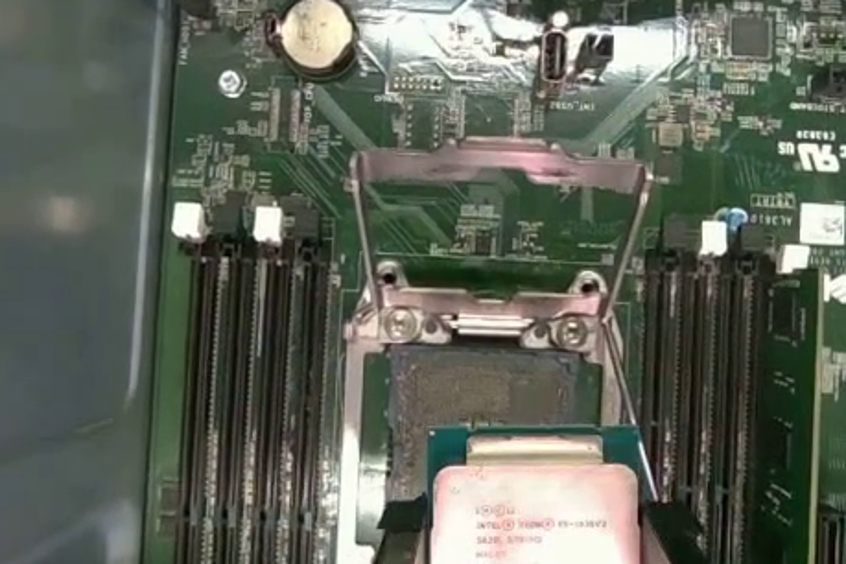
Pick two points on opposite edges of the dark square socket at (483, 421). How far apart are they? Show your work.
True span ≈ 5.6 cm
Opposite edges: (389, 421), (592, 421)
Apparent span = 592 - 389 = 203 px
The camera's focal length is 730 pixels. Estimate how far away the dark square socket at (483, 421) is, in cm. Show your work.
Distance = focal length × true span / apparent span = 730 × 5.6 / 203 = 20.1 cm
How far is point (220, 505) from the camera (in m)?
0.198
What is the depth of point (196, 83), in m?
0.206
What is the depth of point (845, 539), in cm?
20.6
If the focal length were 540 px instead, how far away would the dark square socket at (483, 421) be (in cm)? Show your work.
Distance = focal length × true span / apparent span = 540 × 5.6 / 203 = 14.9 cm
